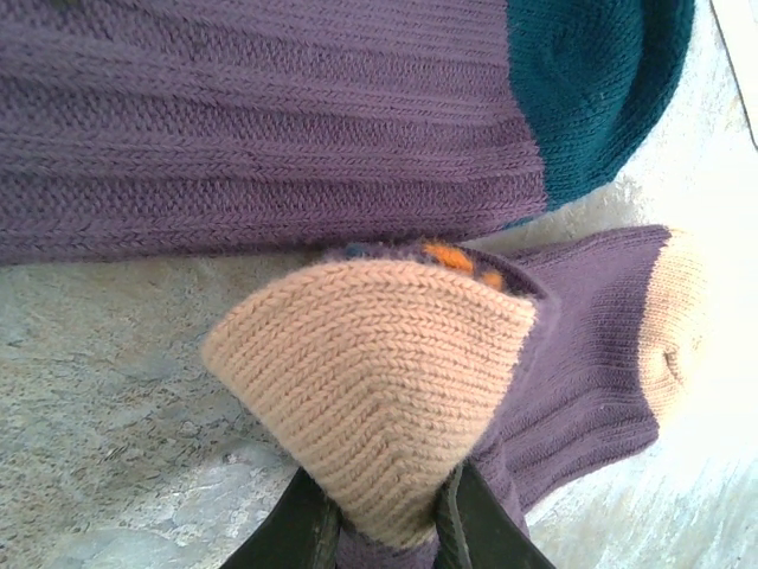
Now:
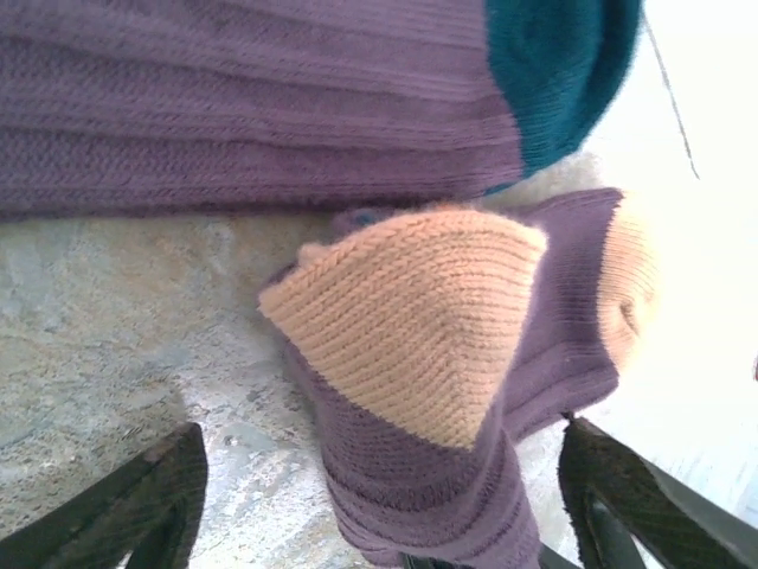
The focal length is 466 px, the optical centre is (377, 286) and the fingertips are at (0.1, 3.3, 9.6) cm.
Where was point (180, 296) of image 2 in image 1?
[162, 302]
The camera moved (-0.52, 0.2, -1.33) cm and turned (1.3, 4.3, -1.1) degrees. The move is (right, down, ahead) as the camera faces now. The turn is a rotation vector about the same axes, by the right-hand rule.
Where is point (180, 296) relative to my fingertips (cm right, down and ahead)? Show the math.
Same point in image 1: (162, 302)
Lens distortion: small
Corrected for the turn = (162, 302) rotated by (-1.3, -4.3, 1.1) degrees = (117, 309)
Parallax in x = 117 - 180 = -63 px
Pixels from centre = 117 - 377 = -260 px
Depth = (focal length · move right - pixels from centre · move ahead) / parallax = (466 · (-0.52) - (-260) · (-1.33)) / (-63) = (-242.32 - 345.8) / (-63) = -588.12 / (-63) = 9.3 cm
Right of the camera = (x - centre x) · depth / focal length = (180 - 377) · 9.3 / 466 = -3.9 cm
Down from the camera = (y - centre y) · depth / focal length = (296 - 286) · 9.3 / 466 = 0.2 cm
From the fingertips = (right, down, depth) - fingertips = (-3.9, 0.2, 9.3) - (0.1, 3.3, 9.6) = (-4.0, -3.1, -0.3) cm
Between the fingers? no
